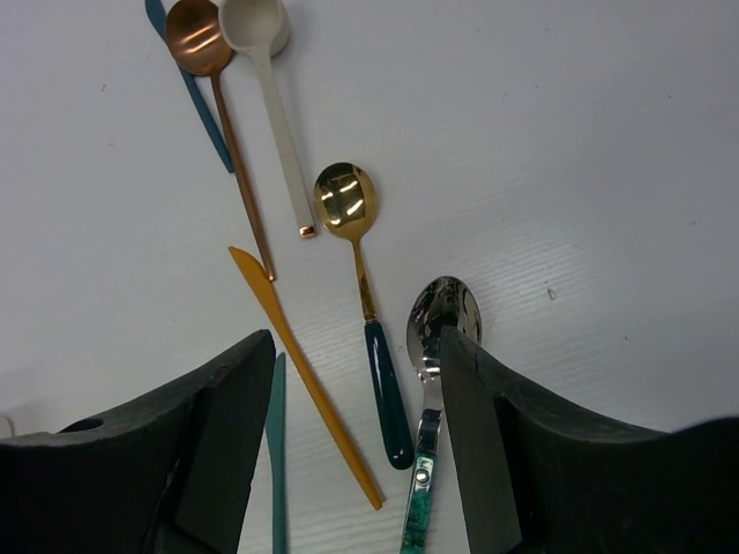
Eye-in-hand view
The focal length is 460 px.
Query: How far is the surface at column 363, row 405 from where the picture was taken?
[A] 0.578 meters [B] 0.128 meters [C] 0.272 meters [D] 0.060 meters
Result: [C]
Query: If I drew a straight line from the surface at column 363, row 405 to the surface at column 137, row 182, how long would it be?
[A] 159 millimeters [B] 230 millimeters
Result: [B]
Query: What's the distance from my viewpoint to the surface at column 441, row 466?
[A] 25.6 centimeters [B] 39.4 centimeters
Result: [A]
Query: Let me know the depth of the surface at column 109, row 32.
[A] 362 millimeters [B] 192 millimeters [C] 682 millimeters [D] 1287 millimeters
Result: [A]
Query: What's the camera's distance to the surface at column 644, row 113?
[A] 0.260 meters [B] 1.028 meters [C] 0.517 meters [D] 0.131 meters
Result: [A]
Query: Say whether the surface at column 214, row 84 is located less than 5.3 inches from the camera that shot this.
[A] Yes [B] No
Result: [B]
